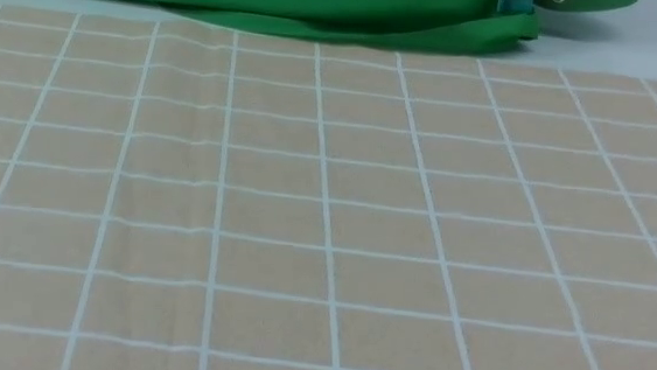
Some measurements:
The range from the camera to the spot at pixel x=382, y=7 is 65.9 centimeters.
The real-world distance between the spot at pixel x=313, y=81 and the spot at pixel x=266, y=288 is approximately 19.7 centimeters.
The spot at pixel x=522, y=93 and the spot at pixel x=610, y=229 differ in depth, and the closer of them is the spot at pixel x=610, y=229.
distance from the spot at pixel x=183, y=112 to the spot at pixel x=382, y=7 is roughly 18.0 centimeters
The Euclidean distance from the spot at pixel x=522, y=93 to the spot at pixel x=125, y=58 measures 22.0 centimeters.
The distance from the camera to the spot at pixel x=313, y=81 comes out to 58.3 centimeters.
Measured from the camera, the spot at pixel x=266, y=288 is 41.2 centimeters away.
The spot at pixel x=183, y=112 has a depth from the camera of 53.0 centimeters.
